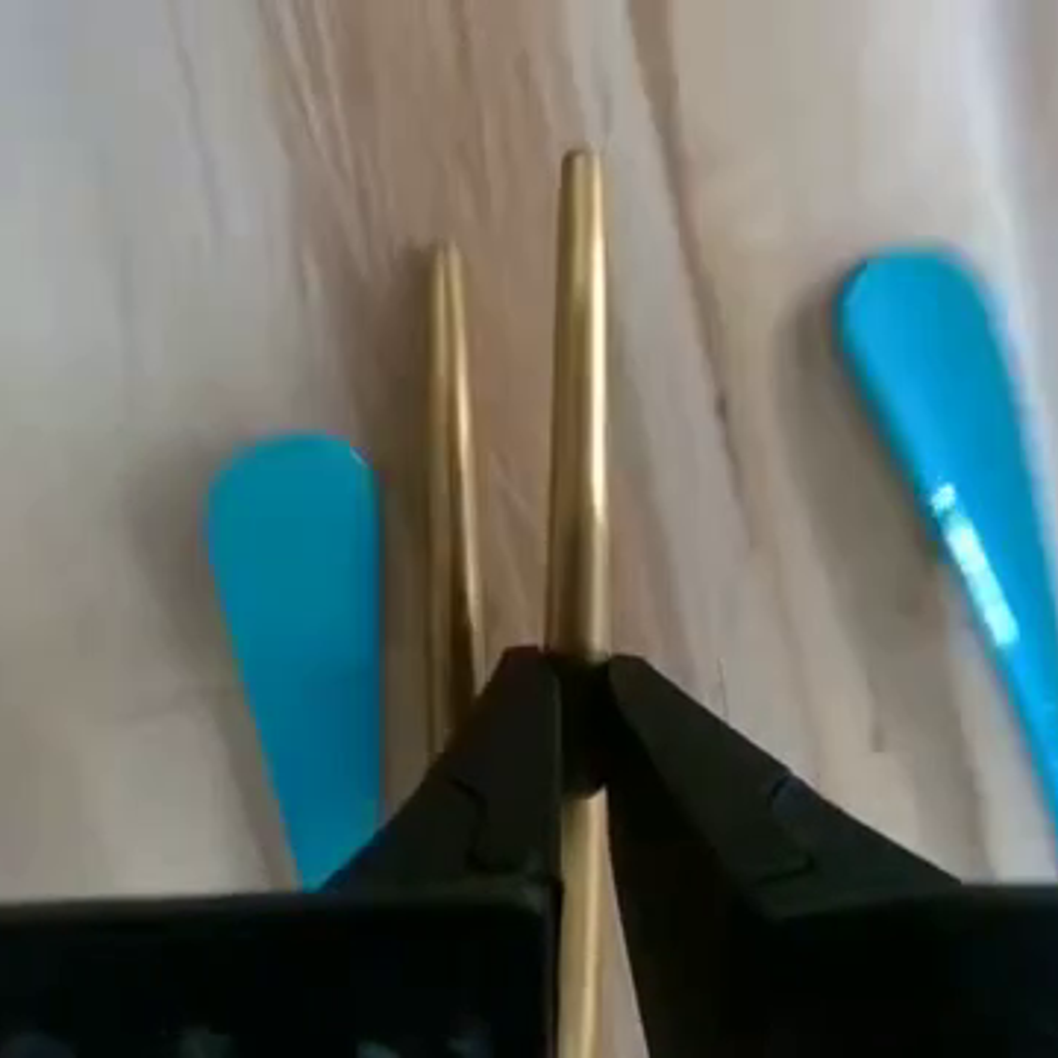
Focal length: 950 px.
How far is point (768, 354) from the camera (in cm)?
12.3
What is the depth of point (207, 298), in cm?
11.2
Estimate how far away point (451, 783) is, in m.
0.072
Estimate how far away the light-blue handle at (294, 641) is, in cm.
12.0
